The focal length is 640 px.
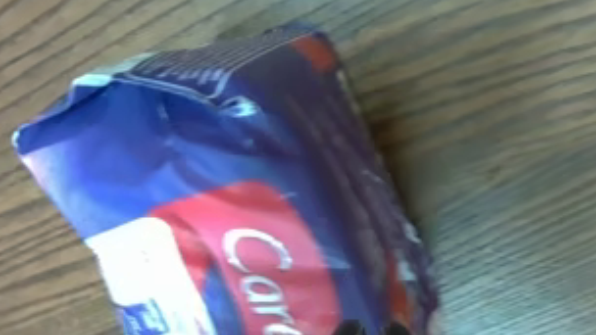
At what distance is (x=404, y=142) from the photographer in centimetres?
24.6

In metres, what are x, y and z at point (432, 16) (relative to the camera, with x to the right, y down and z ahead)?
(0.051, -0.057, 0.232)

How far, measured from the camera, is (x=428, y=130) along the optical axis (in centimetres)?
24.4

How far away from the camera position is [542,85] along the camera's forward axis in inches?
9.12

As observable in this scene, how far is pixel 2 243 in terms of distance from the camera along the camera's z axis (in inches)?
11.41

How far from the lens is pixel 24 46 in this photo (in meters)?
0.264

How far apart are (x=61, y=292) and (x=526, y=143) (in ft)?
0.677

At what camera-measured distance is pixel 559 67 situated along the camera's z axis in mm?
229

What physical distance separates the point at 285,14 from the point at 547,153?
0.115 metres

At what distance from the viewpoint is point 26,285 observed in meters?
0.293

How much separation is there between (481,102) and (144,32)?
0.134 m

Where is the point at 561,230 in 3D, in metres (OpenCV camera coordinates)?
(0.105, 0.025, 0.245)

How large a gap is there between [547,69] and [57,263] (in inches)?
8.60

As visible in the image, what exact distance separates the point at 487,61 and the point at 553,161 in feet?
0.155

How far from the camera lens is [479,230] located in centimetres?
25.1

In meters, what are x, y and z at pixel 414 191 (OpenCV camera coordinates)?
(0.047, 0.009, 0.251)

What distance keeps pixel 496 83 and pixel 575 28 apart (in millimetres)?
35

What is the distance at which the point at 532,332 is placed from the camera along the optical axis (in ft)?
0.847
